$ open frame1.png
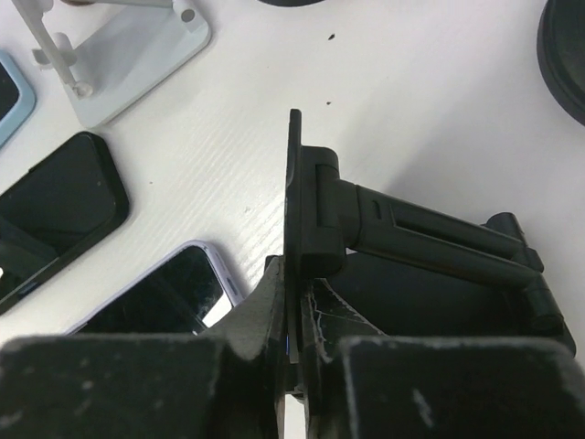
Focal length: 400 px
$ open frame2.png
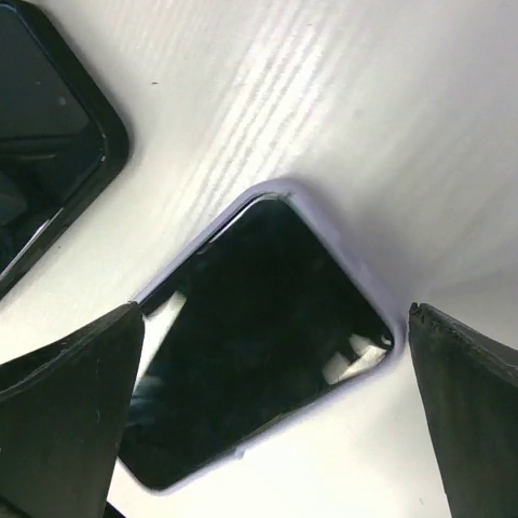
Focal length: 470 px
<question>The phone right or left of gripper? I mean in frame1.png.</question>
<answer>left</answer>
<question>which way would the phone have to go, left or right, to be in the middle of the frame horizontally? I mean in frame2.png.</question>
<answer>right</answer>
